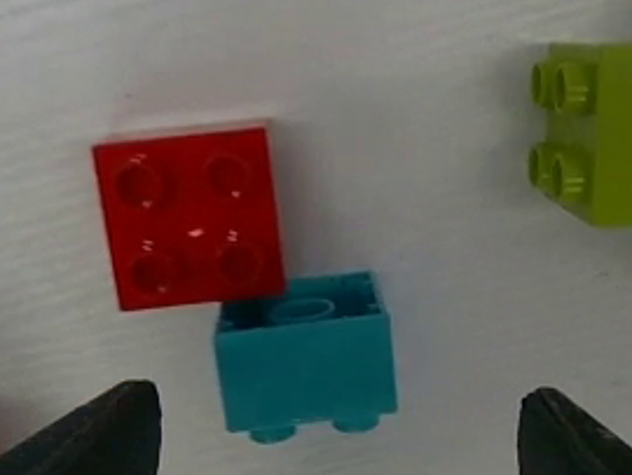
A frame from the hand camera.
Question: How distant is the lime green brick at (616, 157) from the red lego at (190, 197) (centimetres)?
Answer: 7.5 centimetres

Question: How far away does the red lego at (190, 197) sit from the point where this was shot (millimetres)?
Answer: 164 millimetres

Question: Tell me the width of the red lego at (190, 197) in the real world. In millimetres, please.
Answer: 31 millimetres

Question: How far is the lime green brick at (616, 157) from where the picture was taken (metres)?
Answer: 0.156 metres

